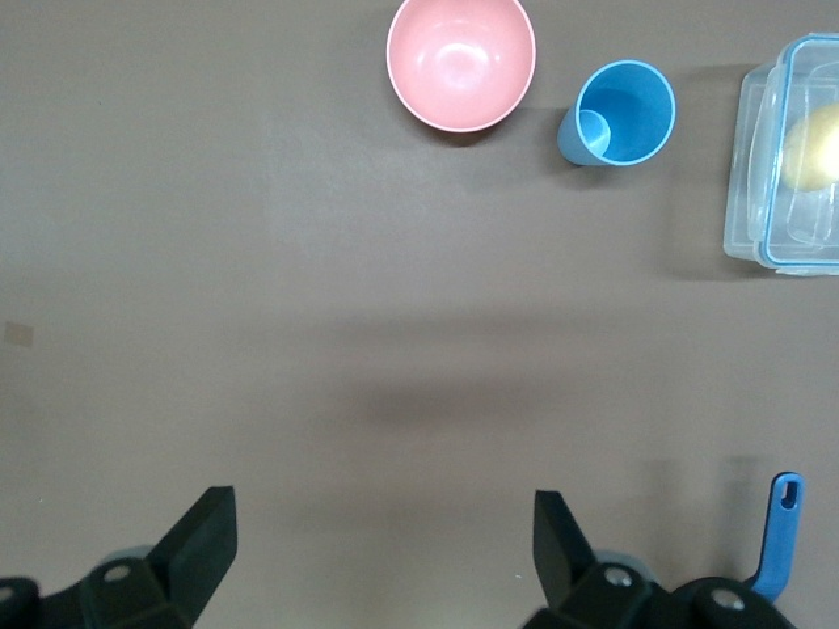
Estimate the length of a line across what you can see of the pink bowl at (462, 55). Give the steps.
Real size ≈ 13.5 cm
Opposite edges: (387, 66), (534, 66)
Size in pixels = 534 − 387 = 147 px
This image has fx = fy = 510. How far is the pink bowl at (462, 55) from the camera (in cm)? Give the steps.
Depth = focal length × real size ÷ size in pixels = 510 × 13.5 ÷ 147 = 46.8 cm
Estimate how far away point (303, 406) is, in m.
0.56
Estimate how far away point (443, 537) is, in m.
0.59
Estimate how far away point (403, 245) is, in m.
0.53
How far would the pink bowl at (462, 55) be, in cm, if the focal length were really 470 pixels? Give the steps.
Depth = focal length × real size ÷ size in pixels = 470 × 13.5 ÷ 147 = 43.2 cm
